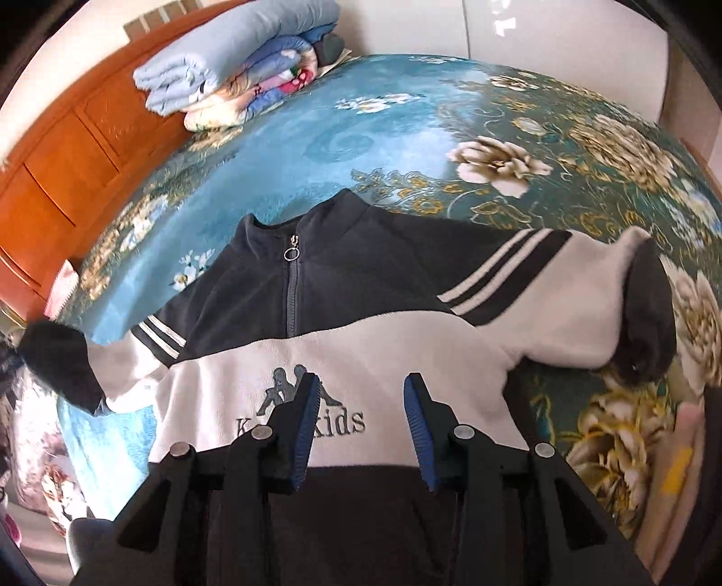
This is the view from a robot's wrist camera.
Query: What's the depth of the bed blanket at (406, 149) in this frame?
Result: 401 mm.
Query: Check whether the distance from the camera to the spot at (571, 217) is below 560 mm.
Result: Yep.
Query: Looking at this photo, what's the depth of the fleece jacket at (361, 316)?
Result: 249 mm.
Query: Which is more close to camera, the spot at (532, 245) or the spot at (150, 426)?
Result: The spot at (532, 245).
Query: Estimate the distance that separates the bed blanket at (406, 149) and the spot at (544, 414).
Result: 424 mm.
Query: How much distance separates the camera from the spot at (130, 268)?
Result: 469 mm.
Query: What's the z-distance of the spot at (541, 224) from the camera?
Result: 272 mm.
